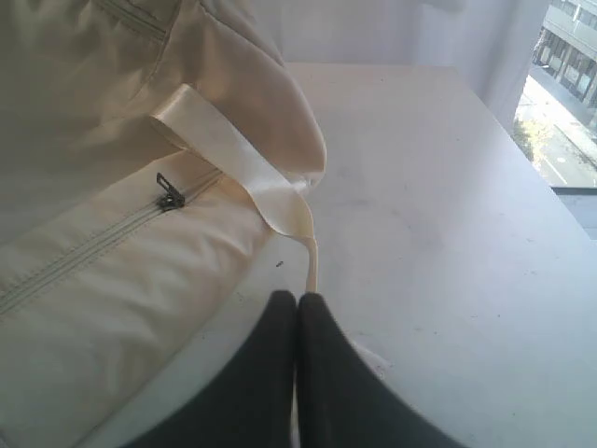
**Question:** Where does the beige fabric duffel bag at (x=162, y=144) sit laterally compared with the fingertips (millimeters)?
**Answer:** 95 mm to the left

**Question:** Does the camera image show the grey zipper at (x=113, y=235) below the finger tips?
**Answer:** no

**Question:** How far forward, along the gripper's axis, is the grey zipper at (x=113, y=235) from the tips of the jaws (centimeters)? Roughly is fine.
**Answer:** 14 cm

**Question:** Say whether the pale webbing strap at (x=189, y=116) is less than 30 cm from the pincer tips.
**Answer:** yes

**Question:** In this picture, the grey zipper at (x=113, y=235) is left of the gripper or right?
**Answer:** left

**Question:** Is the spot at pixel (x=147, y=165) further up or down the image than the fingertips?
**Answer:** up

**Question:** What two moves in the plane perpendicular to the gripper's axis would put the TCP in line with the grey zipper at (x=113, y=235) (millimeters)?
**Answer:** 102 mm to the left / 37 mm down

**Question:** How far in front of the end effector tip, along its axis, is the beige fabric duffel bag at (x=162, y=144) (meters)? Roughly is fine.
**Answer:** 0.23 m

